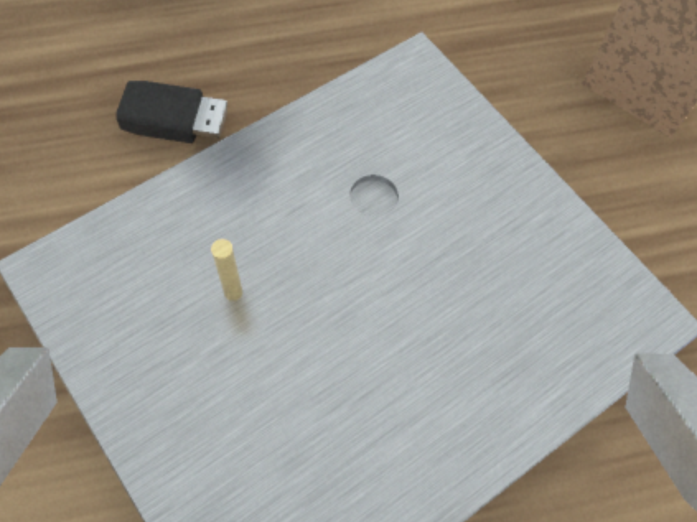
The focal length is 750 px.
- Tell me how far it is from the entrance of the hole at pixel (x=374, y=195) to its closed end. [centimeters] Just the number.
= 0.3
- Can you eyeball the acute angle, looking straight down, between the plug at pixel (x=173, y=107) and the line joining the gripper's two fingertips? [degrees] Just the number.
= 9
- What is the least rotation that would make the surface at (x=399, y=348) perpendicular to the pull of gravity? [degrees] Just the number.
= 0
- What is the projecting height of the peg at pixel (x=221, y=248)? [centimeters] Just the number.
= 3.0
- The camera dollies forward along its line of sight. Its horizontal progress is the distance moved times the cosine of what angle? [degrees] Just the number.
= 64
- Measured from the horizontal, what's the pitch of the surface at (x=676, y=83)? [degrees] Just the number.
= 90
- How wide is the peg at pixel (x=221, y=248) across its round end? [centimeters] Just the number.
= 0.6
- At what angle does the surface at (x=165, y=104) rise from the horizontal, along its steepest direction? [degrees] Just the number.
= 0
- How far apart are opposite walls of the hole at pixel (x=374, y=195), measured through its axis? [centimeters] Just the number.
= 1.6
